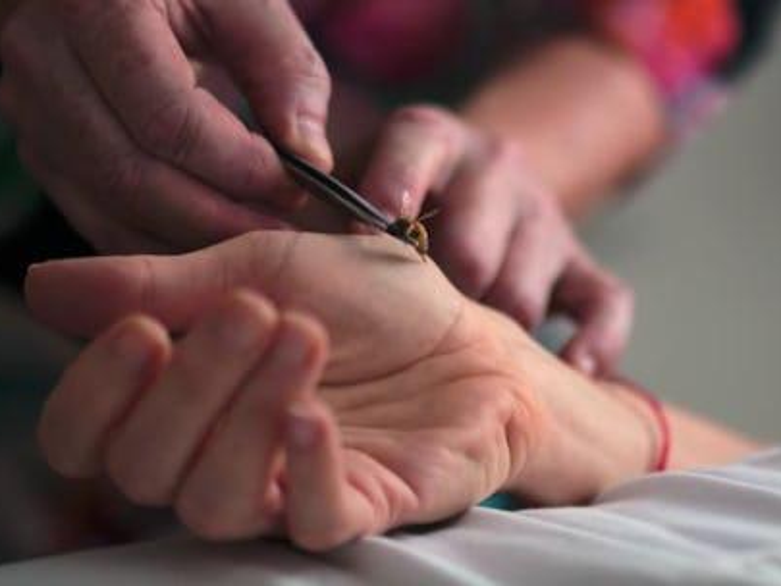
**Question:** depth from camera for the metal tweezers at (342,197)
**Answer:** 51.0cm

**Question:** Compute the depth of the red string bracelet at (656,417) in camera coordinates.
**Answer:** 62.1cm

